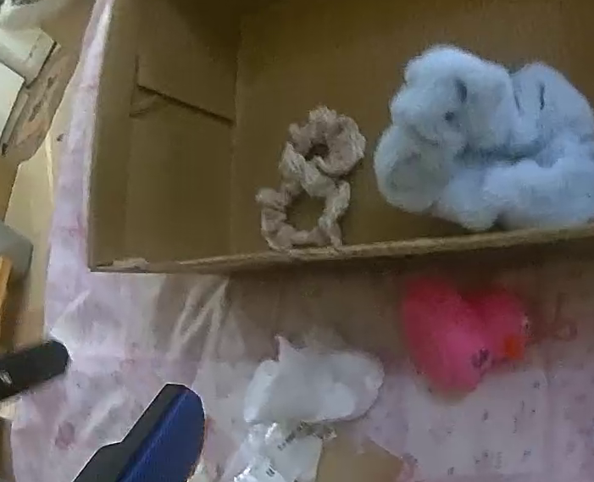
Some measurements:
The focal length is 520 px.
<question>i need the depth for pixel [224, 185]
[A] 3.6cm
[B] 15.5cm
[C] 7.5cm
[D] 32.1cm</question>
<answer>D</answer>
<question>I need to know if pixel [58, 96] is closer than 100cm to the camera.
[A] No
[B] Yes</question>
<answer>A</answer>
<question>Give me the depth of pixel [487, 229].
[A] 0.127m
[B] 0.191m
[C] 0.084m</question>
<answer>B</answer>
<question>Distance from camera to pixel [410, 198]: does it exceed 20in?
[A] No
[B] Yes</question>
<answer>A</answer>
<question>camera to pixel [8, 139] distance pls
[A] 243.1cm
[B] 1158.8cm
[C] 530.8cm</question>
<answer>A</answer>
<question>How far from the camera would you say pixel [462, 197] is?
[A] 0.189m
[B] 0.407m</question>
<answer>A</answer>
